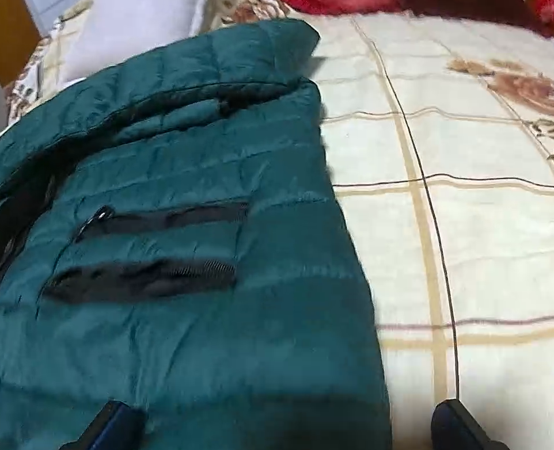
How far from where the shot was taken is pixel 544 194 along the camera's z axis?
169 mm

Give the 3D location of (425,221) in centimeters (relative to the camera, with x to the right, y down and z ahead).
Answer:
(7.4, -0.4, 16.8)

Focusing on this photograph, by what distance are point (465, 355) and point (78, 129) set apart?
0.303 m

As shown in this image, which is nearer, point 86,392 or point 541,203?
point 86,392

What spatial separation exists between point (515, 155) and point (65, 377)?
0.930 ft

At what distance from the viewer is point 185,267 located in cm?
14.6

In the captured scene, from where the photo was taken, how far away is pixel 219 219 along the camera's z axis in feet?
0.547

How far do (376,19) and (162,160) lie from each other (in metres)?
0.611

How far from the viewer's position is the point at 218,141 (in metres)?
0.230

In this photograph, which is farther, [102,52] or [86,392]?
[102,52]

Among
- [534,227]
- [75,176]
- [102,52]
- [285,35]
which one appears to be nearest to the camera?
[534,227]

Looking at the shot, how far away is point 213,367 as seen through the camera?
0.105 m

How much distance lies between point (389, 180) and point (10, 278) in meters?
0.233

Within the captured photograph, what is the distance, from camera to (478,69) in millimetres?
340

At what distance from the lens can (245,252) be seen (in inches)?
5.74

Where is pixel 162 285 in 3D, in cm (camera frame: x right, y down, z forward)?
(-4.8, 2.4, 14.1)

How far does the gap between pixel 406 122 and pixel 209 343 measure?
0.718 feet

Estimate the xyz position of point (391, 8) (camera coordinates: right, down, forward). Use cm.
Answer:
(31.2, -63.6, 84.0)

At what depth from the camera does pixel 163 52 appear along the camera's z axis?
29.4 centimetres

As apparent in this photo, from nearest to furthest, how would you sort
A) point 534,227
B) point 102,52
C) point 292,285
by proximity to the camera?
point 292,285 < point 534,227 < point 102,52

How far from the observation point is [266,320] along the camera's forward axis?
11.5 centimetres

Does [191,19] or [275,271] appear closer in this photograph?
[275,271]

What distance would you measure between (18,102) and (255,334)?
1226 millimetres
